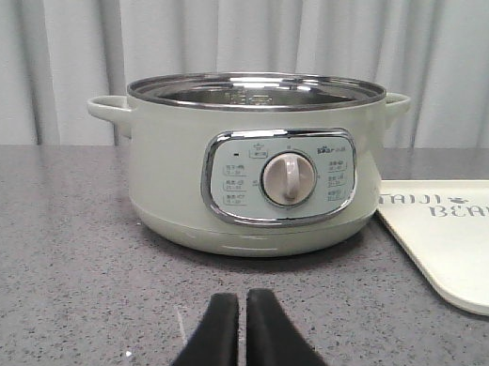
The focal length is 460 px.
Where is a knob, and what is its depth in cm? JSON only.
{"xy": [288, 175], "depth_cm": 33.3}
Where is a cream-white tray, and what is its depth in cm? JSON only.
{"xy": [476, 235], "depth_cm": 44.4}
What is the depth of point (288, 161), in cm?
33.4
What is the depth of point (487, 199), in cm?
53.5
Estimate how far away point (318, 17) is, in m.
0.696
